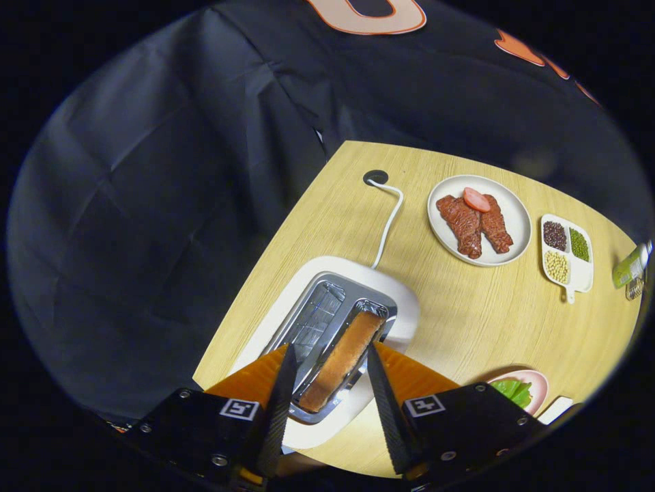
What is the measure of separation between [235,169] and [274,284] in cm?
53.2

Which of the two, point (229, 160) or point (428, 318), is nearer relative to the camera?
point (428, 318)

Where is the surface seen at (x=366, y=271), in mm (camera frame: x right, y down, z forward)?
(34, 26, 193)

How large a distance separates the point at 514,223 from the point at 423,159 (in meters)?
0.274

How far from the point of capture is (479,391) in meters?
0.056

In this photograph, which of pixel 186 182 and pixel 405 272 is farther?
pixel 186 182

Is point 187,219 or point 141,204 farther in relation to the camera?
point 187,219

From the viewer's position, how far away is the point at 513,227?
30.5 cm

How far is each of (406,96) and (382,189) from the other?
37.7 centimetres

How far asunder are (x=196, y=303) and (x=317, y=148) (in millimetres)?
823

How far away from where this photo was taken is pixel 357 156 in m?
0.541

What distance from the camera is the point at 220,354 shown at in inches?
14.29

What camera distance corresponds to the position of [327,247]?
0.425 metres

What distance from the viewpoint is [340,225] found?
0.441 m

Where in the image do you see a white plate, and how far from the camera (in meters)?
(479, 219), 0.314 meters

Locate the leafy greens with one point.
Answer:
[512, 391]

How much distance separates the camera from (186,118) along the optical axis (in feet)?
1.533

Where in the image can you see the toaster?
(331,339)

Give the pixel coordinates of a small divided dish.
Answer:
(565, 256)

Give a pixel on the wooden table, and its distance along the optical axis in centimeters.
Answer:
(473, 321), 26.7 centimeters

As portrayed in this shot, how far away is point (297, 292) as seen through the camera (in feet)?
0.674

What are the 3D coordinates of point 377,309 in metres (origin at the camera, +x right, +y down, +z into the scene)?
(0.040, 0.058, 0.169)
